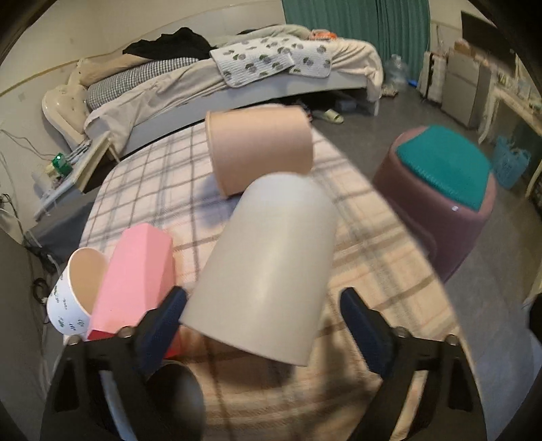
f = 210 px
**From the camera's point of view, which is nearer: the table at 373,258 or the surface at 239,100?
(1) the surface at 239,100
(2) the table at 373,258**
(2)

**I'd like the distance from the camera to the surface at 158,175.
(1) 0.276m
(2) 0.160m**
(1)

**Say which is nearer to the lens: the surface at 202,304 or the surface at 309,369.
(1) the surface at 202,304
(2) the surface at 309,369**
(1)

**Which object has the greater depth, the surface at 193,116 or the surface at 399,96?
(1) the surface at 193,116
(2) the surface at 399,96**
(2)

